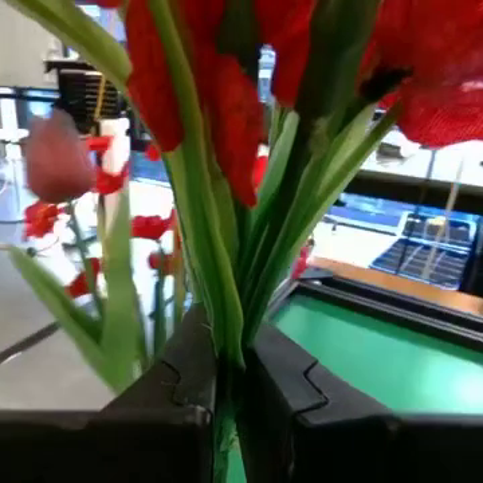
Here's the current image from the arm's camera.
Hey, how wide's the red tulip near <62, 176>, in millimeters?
Edge to edge, the red tulip near <62, 176> spans 28 millimeters.

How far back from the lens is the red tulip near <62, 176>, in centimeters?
The camera is separated from the red tulip near <62, 176> by 19.7 centimeters.

